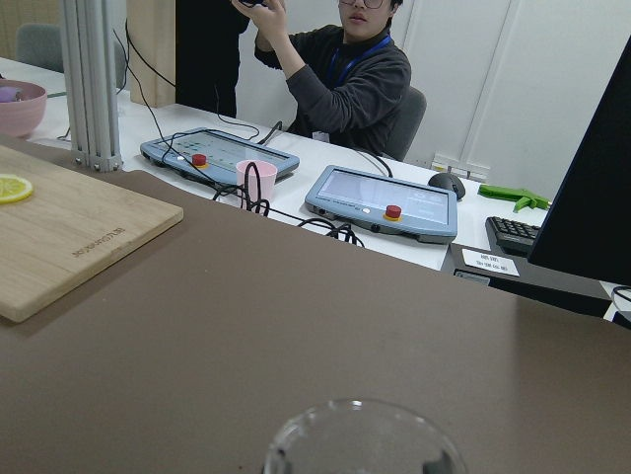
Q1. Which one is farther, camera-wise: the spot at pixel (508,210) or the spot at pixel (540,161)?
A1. Probably the spot at pixel (540,161).

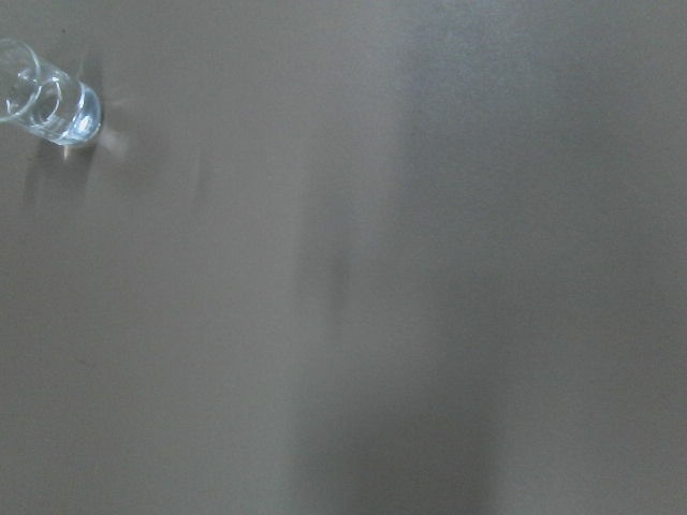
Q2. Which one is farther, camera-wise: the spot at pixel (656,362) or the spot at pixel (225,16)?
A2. Probably the spot at pixel (225,16).

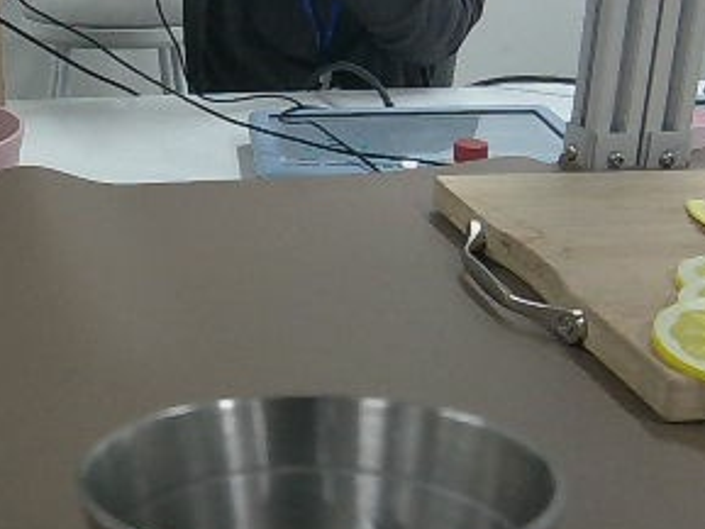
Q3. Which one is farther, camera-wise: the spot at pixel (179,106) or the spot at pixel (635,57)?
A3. Probably the spot at pixel (179,106).

